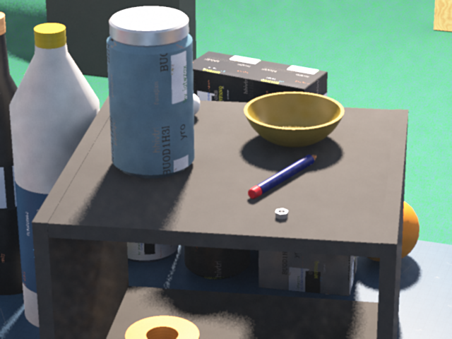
Q1. Which is nearer to us in this shot, point 239,300 or the jar @ 150,92?
A1. The jar @ 150,92

Q2. Checking: how far is the bowl @ 294,116 from my camera right now?
A2. Approximately 1.37 m

Q3. From the camera, how far is the pen @ 281,176?
A3. Approximately 1.25 m

Q4. Depth-wise, point 80,15 or point 179,230: which comes first?
A4. Point 179,230

